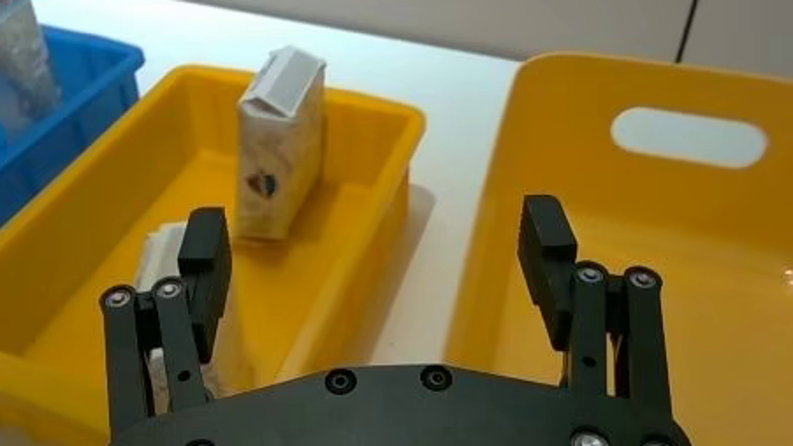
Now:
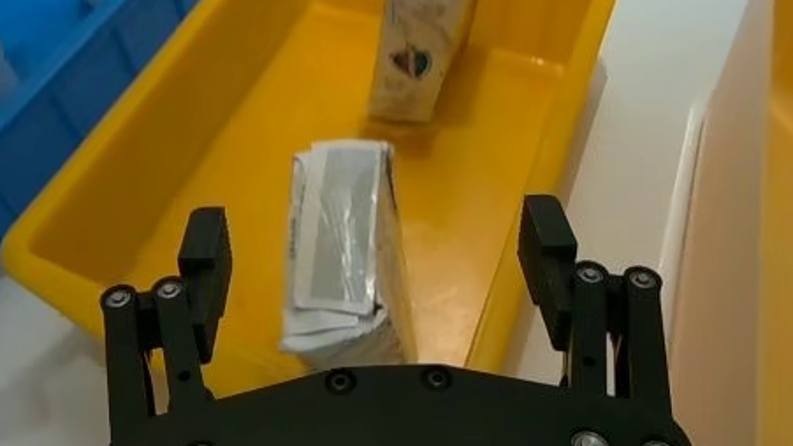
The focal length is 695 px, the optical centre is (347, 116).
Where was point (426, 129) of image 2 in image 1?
[280, 244]
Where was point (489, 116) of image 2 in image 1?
[335, 234]
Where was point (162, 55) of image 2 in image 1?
[61, 178]
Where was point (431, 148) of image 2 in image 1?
[284, 259]
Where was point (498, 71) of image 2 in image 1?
[346, 200]
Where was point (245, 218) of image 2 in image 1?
hidden
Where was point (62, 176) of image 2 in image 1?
out of view
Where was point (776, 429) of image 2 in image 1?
out of view
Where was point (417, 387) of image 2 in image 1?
on the gripper
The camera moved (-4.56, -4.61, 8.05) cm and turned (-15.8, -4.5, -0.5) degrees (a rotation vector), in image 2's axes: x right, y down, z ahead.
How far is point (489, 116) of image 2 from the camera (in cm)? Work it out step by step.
Match in image 1: (335, 234)
Lens distortion: small
With the camera's turn undone = (335, 234) rotated by (15.8, 4.5, 0.5) degrees = (390, 41)
Disparity in x = 390 − 489 = -99 px
Pixels from centre = 390 − 347 = 43 px
Depth = (focal length × move right − pixels from centre × move ahead) / disparity = (695 × (-4.56) − 43 × 8.05) / (-99) = (-3169.2 − 346.15) / (-99) = -3515.35 / (-99) = 35.5 cm
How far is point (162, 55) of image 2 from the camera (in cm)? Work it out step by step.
Match in image 1: (61, 178)
Lens distortion: small
With the camera's turn undone = (61, 178) rotated by (15.8, 4.5, 0.5) degrees = (120, -17)
Disparity in y = -17 − 55 = -72 px
Pixels from centre = -17 − 116 = -133 px
Depth = (focal length × move down − pixels from centre × move ahead) / disparity = (695 × (-4.61) − (-133) × 8.05) / (-72) = (-3203.95 − (-1070.65)) / (-72) = -2133.3 / (-72) = 29.6 cm
